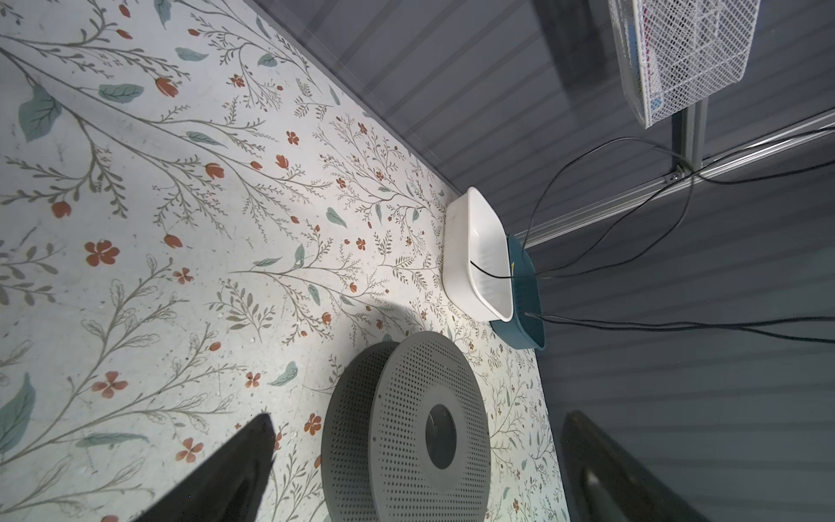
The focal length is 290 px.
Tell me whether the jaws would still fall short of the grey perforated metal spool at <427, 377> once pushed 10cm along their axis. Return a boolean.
True

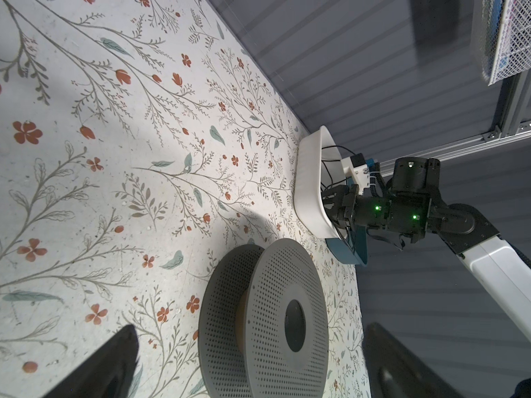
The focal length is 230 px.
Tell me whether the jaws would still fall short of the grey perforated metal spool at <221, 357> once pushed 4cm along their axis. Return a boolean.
True

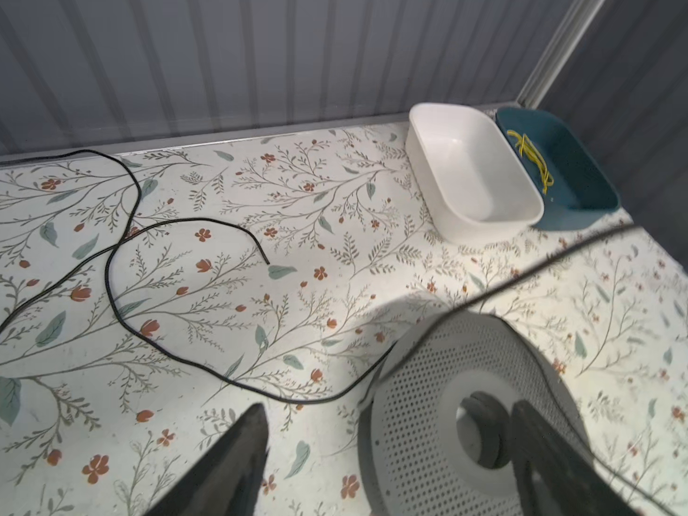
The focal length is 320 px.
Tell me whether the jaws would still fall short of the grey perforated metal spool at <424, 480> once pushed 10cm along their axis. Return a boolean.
False

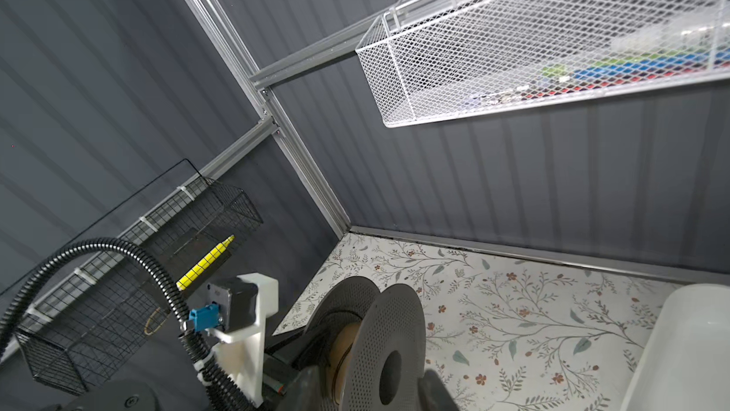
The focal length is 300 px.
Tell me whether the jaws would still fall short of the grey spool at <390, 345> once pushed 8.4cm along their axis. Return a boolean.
True

